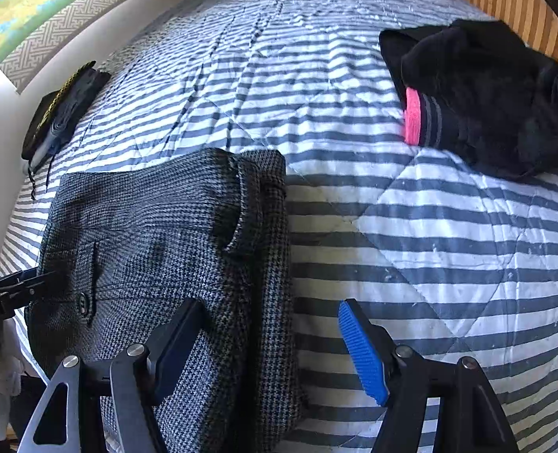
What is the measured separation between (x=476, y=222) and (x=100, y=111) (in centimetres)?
59.0

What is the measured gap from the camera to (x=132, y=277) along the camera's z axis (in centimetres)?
12.4

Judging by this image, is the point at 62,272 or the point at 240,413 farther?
the point at 62,272

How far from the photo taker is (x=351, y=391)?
0.363 feet

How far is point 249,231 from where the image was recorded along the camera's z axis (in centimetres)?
11.4

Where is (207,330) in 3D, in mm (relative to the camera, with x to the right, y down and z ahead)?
(-32, 46, 99)

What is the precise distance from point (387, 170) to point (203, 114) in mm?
190

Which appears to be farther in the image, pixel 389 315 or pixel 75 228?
pixel 75 228

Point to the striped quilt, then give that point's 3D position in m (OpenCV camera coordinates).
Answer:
[405,241], at (0.078, 0.008, 0.137)

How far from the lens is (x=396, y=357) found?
0.07 meters

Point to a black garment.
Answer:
(496, 96)

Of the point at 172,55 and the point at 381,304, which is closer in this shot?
the point at 381,304

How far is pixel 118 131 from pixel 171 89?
3.91 inches

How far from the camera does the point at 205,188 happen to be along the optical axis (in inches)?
4.83

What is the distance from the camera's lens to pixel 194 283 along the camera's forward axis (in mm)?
109

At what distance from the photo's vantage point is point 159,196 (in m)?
0.14

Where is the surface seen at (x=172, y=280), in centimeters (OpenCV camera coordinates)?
(-5.4, 2.7, 11.4)

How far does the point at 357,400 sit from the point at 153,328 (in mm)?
120

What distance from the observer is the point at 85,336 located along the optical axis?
0.405 ft
